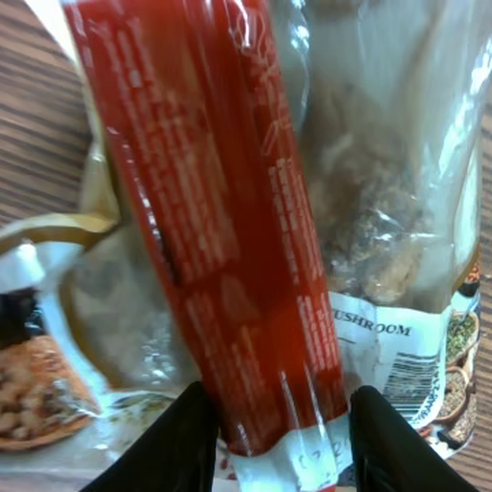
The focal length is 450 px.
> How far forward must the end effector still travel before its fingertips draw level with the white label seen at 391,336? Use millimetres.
6 mm ahead.
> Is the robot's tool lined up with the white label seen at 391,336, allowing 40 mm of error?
yes
